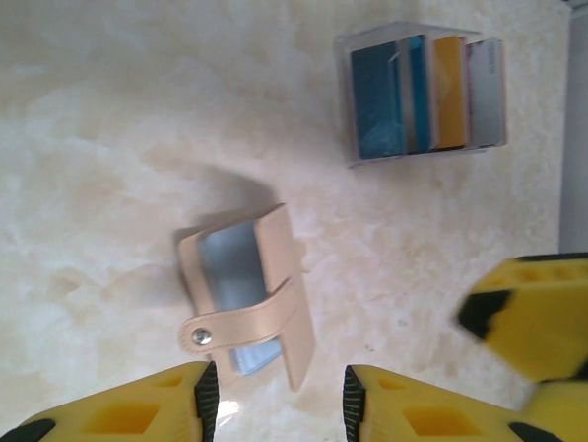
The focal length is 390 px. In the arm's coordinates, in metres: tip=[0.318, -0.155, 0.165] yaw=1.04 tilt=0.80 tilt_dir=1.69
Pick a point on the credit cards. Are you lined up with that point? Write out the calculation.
Credit cards: at (448, 91)
Going straight down, the gripper lands at: (104, 301)
Gap right in the picture ≈ 0.242 m
Gap up in the picture ≈ 0.153 m
Picture right, in the arm's axes = (cos(yaw), sin(yaw)) = (cos(1.04), sin(1.04)) = (0.506, 0.862)
Picture up, in the arm's axes = (-sin(yaw), cos(yaw)) = (-0.862, 0.506)
Move = gap right × picture right + gap up × picture up = 0.242 × (0.506, 0.862) + 0.153 × (-0.862, 0.506) = (-0.009, 0.286) m
New position = tip + move = (0.318, -0.155) + (-0.009, 0.286) = (0.309, 0.131) m
Length of the move = √((-0.009)² + 0.286²) = 0.286 m
Lined up (within 0.02 m)? 0.286 ≥ 0.02, so no
